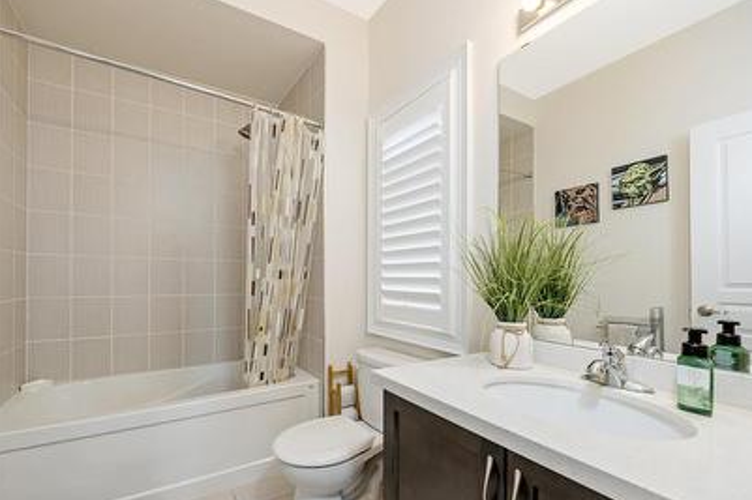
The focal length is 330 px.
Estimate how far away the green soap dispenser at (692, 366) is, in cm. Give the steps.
Edge pixels: (695, 327), (694, 414)
Physical size ≈ 18.6 cm
Size in pixels = √((695 − 694)² + (414 − 327)²) = 87 px
Depth = focal length × physical size / size in pixels = 330 × 18.6 / 87 = 70.6 cm
